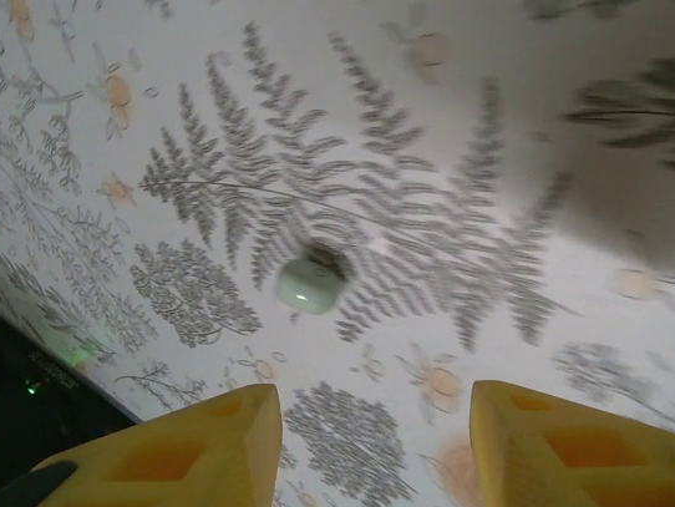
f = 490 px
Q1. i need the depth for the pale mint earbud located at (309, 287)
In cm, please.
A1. Around 15.2 cm

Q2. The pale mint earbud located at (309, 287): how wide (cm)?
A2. Around 2.0 cm

